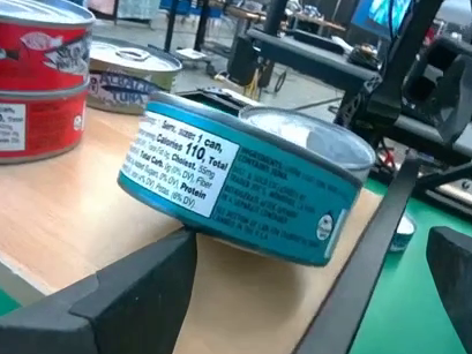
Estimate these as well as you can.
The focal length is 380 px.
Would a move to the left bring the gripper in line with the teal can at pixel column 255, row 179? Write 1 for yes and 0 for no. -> 1
